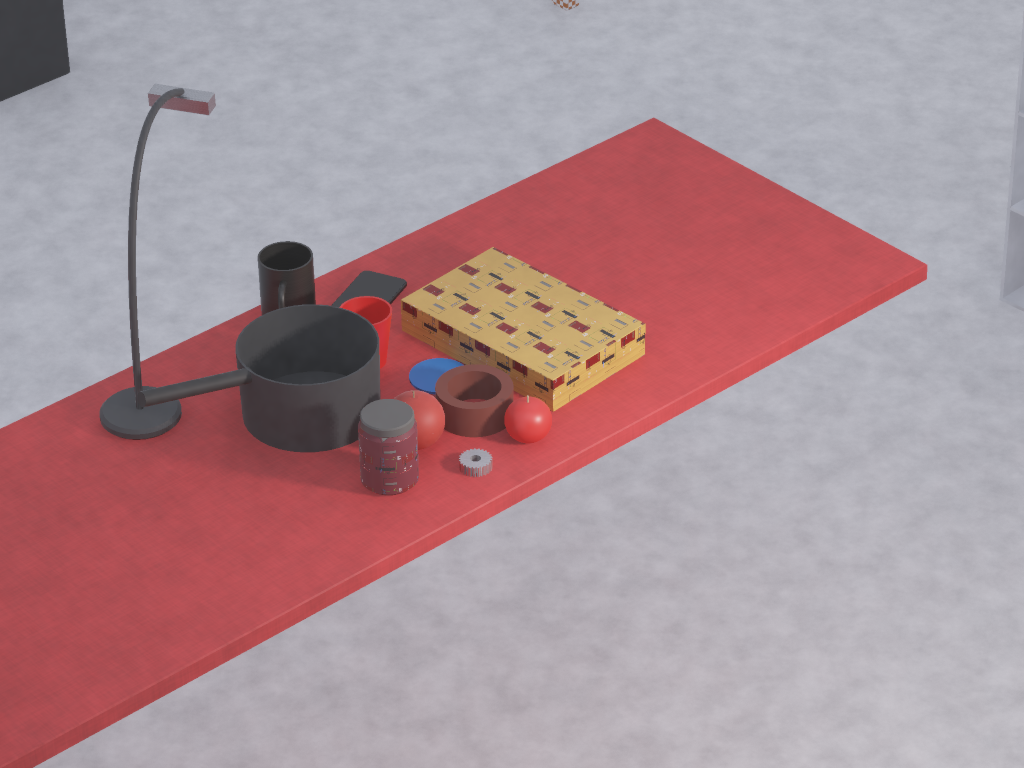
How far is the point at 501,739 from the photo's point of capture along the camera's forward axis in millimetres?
5366

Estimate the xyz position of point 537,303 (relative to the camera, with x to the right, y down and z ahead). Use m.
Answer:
(0.037, -0.116, 4.749)

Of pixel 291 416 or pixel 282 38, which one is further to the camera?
pixel 282 38

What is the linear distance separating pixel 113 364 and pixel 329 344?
5.460 feet

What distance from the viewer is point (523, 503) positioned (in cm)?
588.7

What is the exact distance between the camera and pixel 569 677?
18.016ft

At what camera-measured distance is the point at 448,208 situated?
6706 millimetres

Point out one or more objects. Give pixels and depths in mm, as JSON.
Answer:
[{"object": "jar", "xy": [388, 447], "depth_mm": 4415}, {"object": "gear", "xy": [475, 462], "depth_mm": 4501}]

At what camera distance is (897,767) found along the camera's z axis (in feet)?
17.375

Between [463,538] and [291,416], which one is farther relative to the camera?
[463,538]

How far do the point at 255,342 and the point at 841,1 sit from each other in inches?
121.46

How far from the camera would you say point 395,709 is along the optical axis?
213.82 inches

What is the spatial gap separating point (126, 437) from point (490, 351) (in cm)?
52.6

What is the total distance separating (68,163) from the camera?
687.4 cm

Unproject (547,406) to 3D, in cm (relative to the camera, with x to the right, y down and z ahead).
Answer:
(4.9, 3.1, 455.1)

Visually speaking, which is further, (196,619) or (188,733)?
(188,733)

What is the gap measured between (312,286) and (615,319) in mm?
445

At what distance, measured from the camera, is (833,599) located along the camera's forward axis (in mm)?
5650
